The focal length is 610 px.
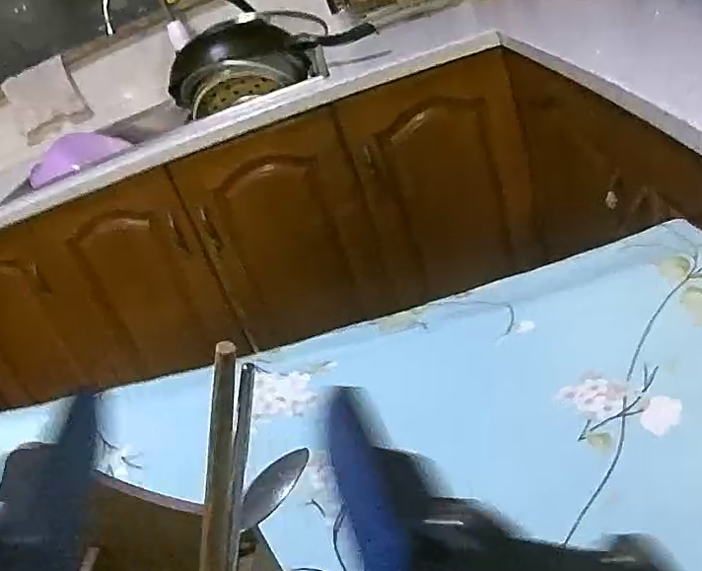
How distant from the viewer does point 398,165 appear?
1.193 metres

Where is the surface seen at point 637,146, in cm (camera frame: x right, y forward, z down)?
(36.5, 68.5, -16.0)

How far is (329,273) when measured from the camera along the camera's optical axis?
1.300m

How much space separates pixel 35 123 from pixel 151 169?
0.711 m

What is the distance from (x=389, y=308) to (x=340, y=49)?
0.588 m

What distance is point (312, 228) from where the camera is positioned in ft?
4.088

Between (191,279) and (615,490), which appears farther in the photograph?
(191,279)

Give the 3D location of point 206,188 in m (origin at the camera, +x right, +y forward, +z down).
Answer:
(-0.286, 1.180, -0.193)

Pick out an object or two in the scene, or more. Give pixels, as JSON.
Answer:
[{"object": "spoon", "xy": [276, 488]}]

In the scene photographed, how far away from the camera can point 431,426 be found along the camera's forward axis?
39.7 centimetres

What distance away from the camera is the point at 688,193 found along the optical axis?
23.09 inches

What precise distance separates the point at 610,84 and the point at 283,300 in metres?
0.847

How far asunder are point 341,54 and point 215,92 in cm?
29.8

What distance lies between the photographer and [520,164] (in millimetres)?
1218

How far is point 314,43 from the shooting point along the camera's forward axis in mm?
1168

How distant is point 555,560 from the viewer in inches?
3.07

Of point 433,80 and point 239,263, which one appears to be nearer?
point 433,80

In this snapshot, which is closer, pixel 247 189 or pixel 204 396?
pixel 204 396
